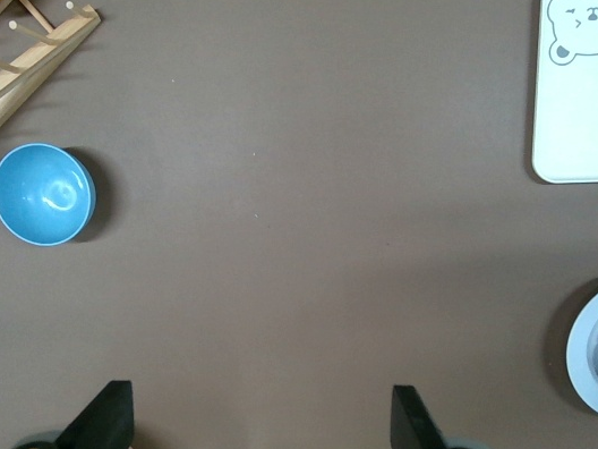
Give me the range from the camera to point (565, 112).
=> 0.598 metres
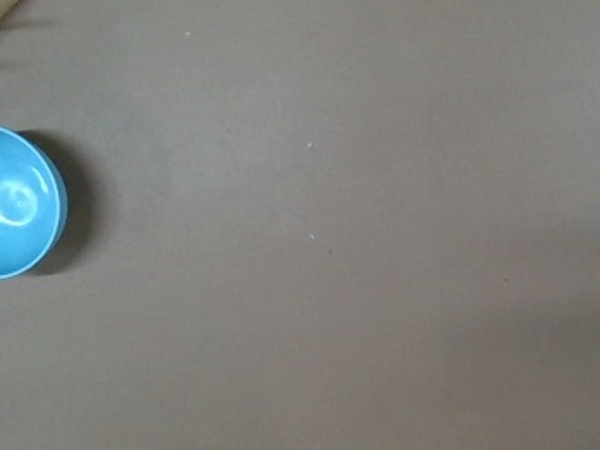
Give me the range from the camera to point (361, 438).
=> 0.646 metres
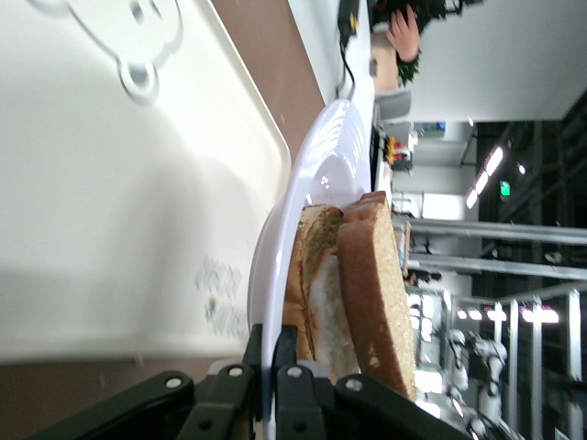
Give me the range from the camera to point (105, 98).
=> 0.205 metres
